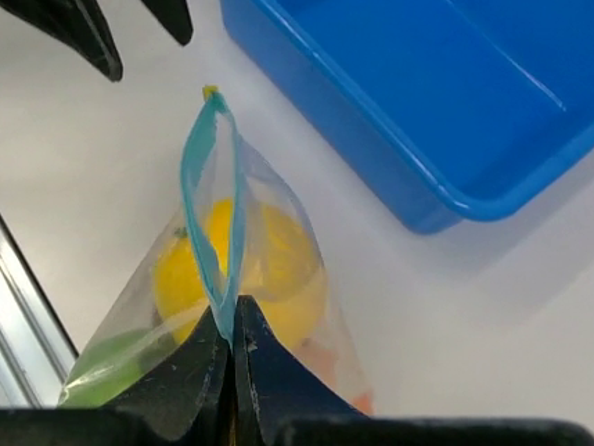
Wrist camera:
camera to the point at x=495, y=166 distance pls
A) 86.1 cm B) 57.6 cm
B) 57.6 cm
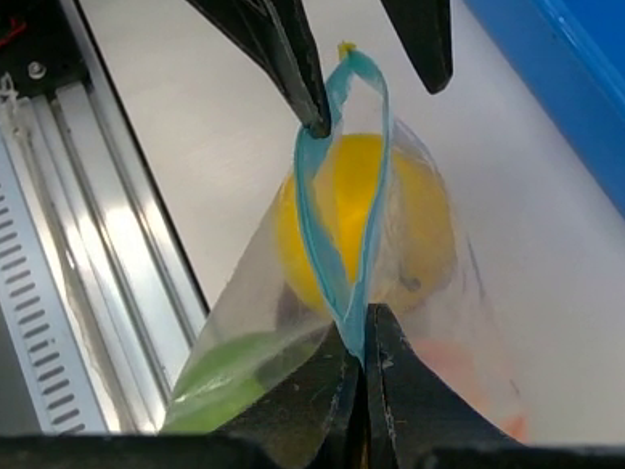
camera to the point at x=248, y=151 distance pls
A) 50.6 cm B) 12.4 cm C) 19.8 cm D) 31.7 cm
A) 50.6 cm
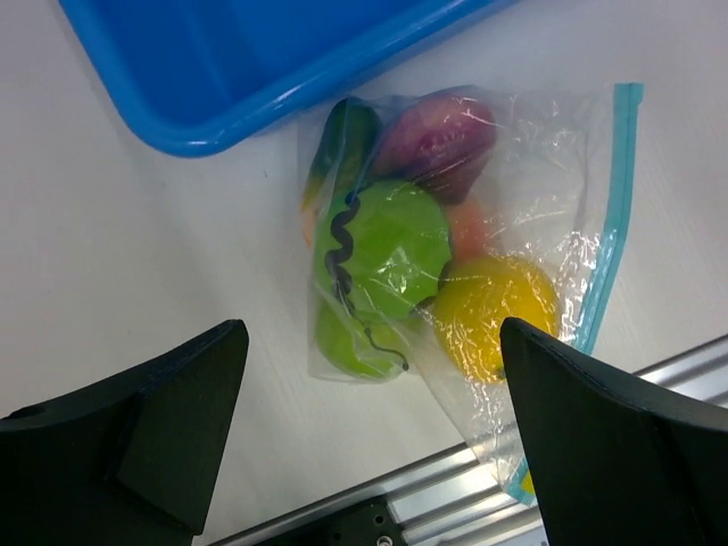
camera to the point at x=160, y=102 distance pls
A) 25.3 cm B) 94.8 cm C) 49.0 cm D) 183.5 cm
A) 25.3 cm
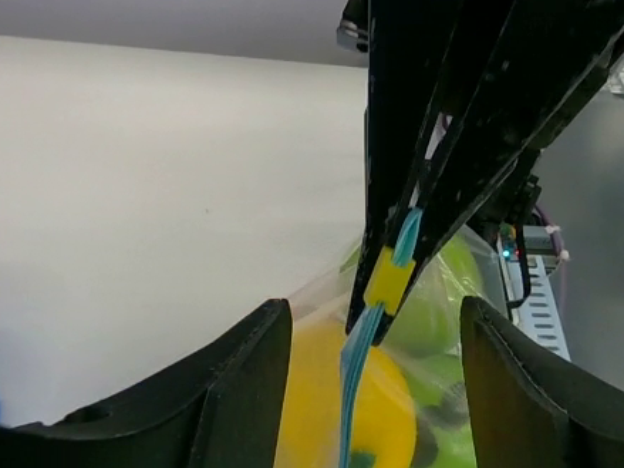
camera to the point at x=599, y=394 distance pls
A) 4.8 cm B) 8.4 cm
B) 8.4 cm
